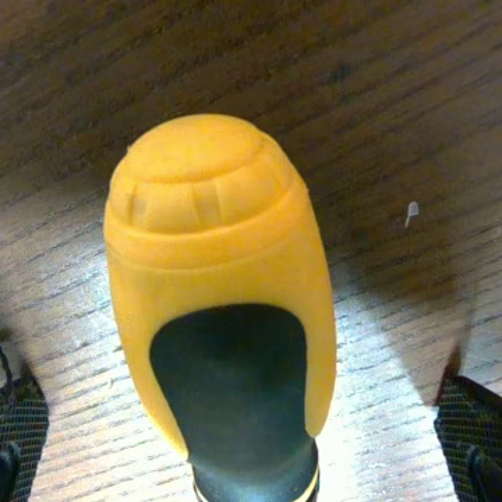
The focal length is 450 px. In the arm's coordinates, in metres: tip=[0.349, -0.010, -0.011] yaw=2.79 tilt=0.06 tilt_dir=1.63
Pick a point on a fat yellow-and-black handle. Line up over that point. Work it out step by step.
Fat yellow-and-black handle: at (219, 274)
Where the gripper would land: (237, 402)
Error right in the image ≈ -0.003 m
Error up in the image ≈ 0.048 m
Image right, in the arm's axes = (cos(yaw), sin(yaw)) = (cos(2.79), sin(2.79)) = (-0.939, 0.344)
Image up, in the arm's axes = (-sin(yaw), cos(yaw)) = (-0.344, -0.939)
Move = error right × image right + error up × image up = -0.003 × (-0.939, 0.344) + 0.048 × (-0.344, -0.939) = (-0.014, -0.046) m
New position = tip + move = (0.349, -0.010) + (-0.014, -0.046) = (0.335, -0.056) m
Length of the move = √((-0.014)² + (-0.046)²) = 0.048 m
Already lined up (within 0.02 m)? 0.048 ≥ 0.02, so no
